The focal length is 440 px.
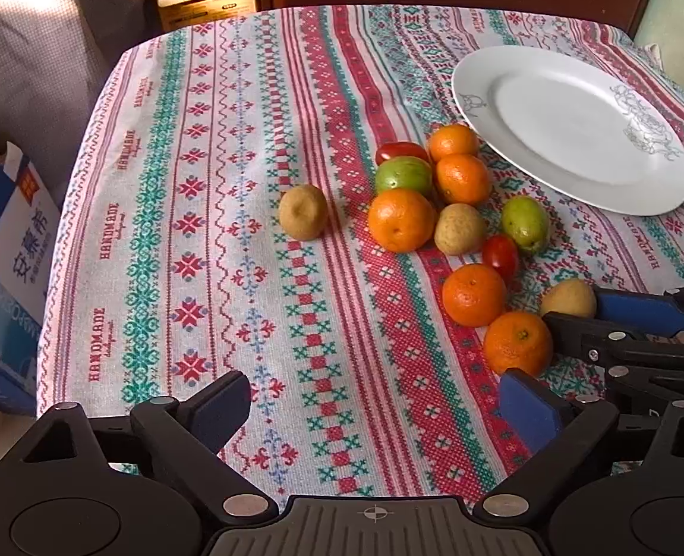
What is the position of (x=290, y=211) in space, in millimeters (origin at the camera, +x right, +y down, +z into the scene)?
(-26, -33, 218)

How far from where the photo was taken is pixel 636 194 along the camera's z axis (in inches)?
9.73

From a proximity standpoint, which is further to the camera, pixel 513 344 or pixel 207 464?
pixel 513 344

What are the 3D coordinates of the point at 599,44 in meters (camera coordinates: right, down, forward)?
(0.291, -0.270, 0.395)

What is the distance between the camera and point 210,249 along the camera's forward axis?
227 mm

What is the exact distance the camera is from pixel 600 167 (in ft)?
0.88

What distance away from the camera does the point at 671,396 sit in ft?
0.32

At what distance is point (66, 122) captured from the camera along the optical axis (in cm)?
45.2

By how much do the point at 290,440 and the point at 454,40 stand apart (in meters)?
0.36

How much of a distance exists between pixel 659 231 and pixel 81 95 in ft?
1.95

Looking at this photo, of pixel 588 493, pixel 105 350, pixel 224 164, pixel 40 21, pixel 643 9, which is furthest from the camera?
pixel 643 9

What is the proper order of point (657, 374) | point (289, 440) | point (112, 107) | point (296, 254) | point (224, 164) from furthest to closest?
1. point (112, 107)
2. point (224, 164)
3. point (296, 254)
4. point (289, 440)
5. point (657, 374)

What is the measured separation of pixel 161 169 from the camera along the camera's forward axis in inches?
10.11

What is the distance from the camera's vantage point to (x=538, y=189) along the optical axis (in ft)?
0.83

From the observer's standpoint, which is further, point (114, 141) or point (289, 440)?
point (114, 141)

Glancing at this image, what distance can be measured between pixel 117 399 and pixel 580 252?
0.26 metres

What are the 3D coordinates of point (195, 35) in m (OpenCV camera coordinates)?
(-0.137, -0.217, 0.343)

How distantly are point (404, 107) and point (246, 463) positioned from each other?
0.25 metres

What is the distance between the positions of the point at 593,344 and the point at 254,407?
0.469 ft

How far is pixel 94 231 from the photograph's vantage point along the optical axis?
0.23 meters

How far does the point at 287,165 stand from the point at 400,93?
113mm

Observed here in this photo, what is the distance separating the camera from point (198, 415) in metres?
0.11

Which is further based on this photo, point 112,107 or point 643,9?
point 643,9
